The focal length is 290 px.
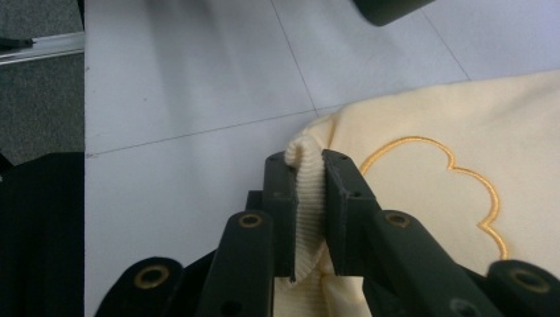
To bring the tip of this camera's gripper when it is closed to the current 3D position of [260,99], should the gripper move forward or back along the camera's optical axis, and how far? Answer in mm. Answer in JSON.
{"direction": "forward", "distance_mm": 33}

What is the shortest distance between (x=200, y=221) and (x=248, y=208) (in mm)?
45

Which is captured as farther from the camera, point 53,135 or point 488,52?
point 53,135

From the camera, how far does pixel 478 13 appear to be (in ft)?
0.608

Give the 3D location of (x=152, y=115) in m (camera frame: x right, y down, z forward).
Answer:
(-0.060, -0.021, 0.137)

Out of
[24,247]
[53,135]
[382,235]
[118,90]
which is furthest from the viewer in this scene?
[53,135]

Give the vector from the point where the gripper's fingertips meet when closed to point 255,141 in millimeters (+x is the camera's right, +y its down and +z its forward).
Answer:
(-20, -16, 23)

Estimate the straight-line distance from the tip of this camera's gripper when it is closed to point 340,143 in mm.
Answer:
24

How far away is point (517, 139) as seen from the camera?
5.80 inches

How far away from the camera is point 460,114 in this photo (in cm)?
15.1

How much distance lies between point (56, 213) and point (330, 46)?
0.645ft

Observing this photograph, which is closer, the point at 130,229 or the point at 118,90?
the point at 130,229

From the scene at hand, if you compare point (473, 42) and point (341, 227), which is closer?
point (341, 227)

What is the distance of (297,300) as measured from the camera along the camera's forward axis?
0.297 feet

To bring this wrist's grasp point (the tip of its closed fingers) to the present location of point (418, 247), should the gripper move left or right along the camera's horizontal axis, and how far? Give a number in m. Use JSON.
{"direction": "right", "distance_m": 0.020}

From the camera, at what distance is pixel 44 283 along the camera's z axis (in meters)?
0.153

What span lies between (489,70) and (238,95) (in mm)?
146

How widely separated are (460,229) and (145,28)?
188mm

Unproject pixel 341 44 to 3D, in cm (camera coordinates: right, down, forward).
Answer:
(3.6, -6.6, 16.5)

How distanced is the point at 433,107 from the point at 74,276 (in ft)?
0.707

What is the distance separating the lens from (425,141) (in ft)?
0.466

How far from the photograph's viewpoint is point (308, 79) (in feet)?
0.500

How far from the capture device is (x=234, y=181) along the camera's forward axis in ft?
0.415

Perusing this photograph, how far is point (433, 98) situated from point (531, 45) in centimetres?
8.6

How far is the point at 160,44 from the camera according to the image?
15.5 centimetres

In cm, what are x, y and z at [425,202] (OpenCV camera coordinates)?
(6.6, 2.0, 12.9)

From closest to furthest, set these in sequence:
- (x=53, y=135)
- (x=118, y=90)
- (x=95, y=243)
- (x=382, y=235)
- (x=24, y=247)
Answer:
(x=382, y=235)
(x=95, y=243)
(x=118, y=90)
(x=24, y=247)
(x=53, y=135)
